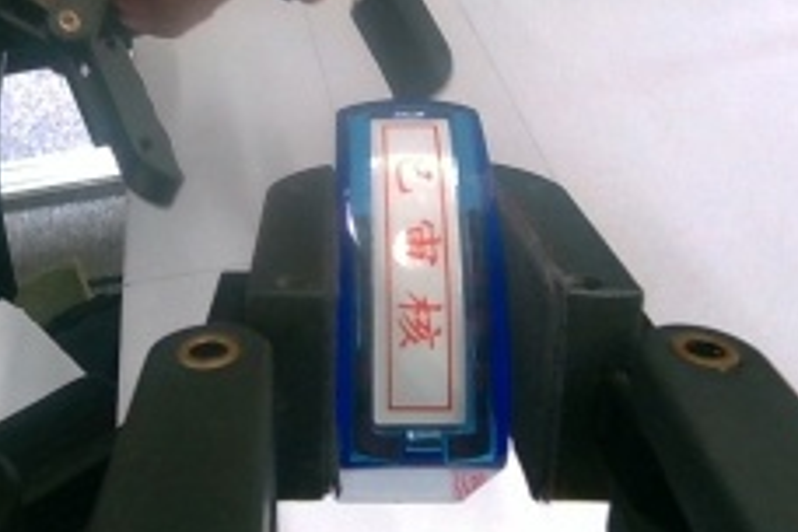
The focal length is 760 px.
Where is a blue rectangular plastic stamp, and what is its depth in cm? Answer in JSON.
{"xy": [421, 323], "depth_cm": 8.9}
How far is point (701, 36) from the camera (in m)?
0.43
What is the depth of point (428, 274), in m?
0.09
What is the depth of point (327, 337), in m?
0.08
